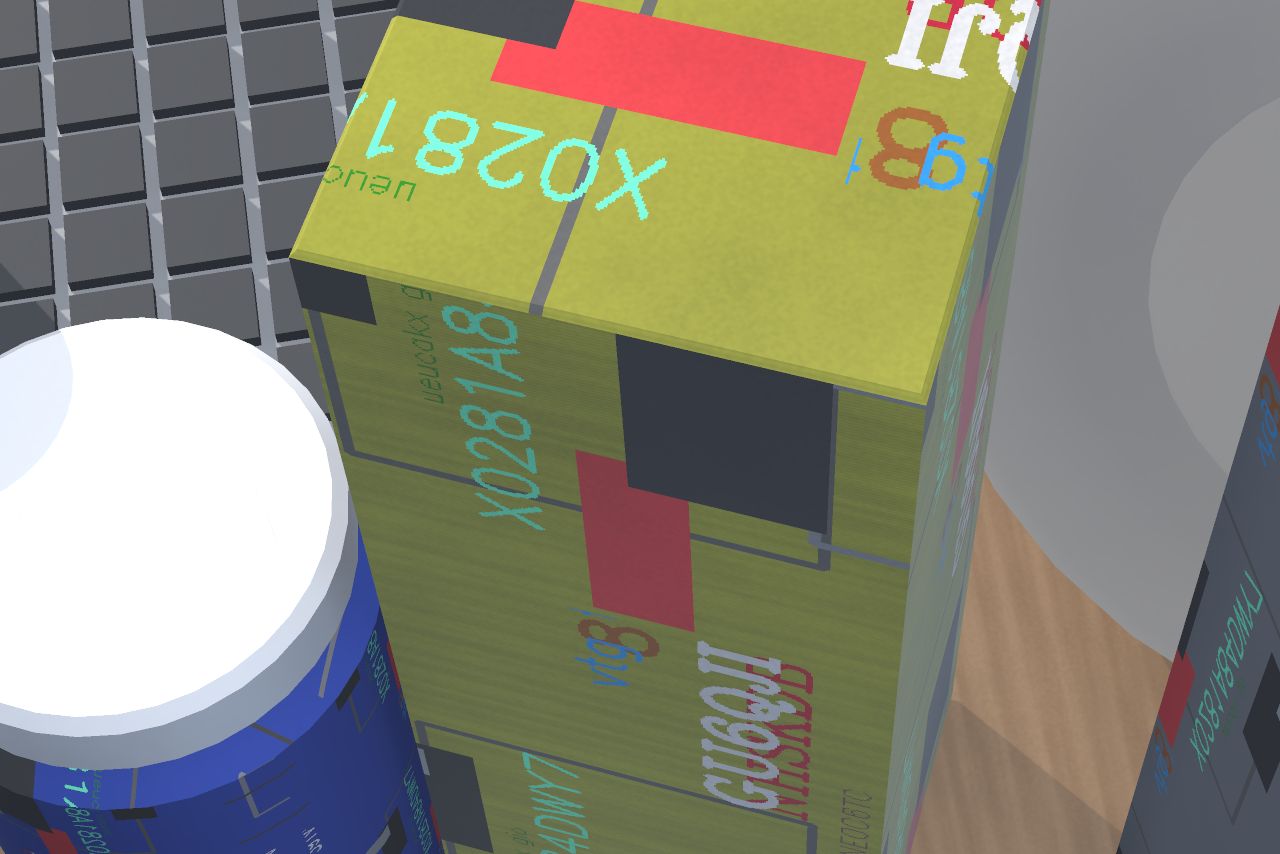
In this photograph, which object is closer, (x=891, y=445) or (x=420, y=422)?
(x=891, y=445)

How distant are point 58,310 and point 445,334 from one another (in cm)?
24.1

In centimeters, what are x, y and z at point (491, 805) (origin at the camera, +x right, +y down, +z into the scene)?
(-2.3, 5.8, 42.2)

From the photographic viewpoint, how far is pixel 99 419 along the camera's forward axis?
1.269 feet

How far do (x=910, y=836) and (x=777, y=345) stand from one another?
7.69 inches

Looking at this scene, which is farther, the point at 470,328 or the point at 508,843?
the point at 508,843

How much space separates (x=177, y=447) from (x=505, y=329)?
100mm

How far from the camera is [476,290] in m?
0.294

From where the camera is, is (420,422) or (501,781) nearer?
(420,422)

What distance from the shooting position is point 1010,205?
341mm

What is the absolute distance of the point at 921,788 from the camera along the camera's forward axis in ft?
1.524

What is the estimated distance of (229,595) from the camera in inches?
14.64

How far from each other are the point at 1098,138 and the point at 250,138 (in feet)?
0.549

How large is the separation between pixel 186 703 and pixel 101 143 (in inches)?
8.08

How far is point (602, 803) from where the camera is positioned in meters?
0.408

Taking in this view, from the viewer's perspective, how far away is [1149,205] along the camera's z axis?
1.771 feet

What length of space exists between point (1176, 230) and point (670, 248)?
26.3cm

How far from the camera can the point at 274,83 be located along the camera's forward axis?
1.799 feet

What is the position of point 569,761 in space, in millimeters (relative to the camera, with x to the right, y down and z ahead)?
(-10, 48, 398)

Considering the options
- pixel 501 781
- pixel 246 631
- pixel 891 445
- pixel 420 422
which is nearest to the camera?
pixel 891 445

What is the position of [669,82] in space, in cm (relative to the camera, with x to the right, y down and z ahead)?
(0.3, -3.8, 30.8)

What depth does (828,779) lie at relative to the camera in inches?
14.80

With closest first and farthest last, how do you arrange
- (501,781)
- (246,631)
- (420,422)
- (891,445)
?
1. (891,445)
2. (420,422)
3. (246,631)
4. (501,781)
